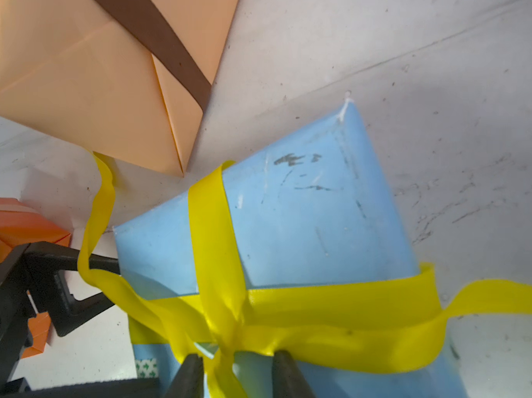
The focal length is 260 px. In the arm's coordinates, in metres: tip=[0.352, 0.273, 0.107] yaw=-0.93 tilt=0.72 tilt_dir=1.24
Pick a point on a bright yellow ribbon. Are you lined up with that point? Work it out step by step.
Bright yellow ribbon: pixel (213, 233)
Where the gripper would land if lowered straight down: (242, 361)
Error right in the picture ≈ -0.015 m
Error up in the picture ≈ 0.046 m
Picture right, in the arm's axes = (cos(yaw), sin(yaw)) = (cos(-0.93), sin(-0.93)) = (0.598, -0.802)
Picture up, in the arm's axes = (-sin(yaw), cos(yaw)) = (0.802, 0.598)
Move = error right × picture right + error up × picture up = -0.015 × (0.598, -0.802) + 0.046 × (0.802, 0.598) = (0.028, 0.040) m
Goal = tip + move = (0.352, 0.273) + (0.028, 0.040) = (0.380, 0.313) m
Length of the move = √(0.028² + 0.040²) = 0.049 m
Lined up (within 0.02 m)? 0.049 ≥ 0.02, so no
